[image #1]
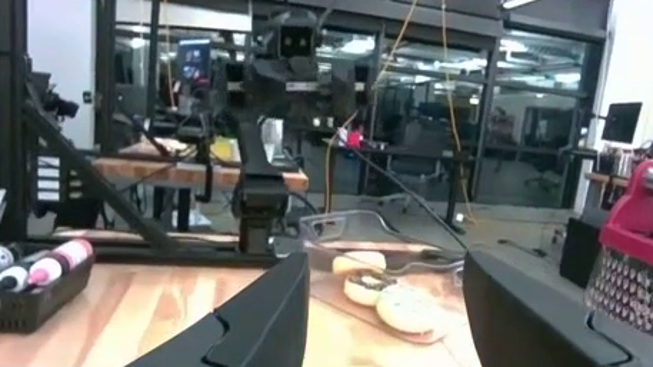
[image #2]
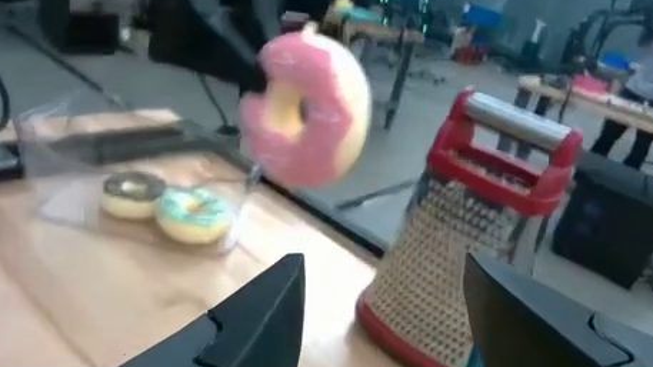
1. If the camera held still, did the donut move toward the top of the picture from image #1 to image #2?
Yes.
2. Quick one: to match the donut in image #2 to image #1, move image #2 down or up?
Down.
